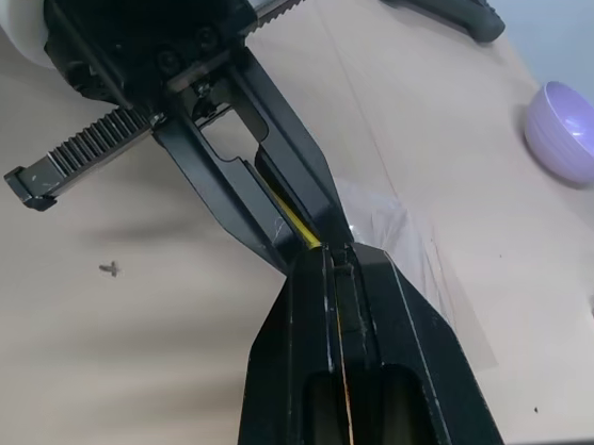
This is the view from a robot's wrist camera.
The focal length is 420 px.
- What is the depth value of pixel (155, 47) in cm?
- about 11.0 centimeters
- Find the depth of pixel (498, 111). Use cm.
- about 47.9 centimeters
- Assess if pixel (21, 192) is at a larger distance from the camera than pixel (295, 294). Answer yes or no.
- yes
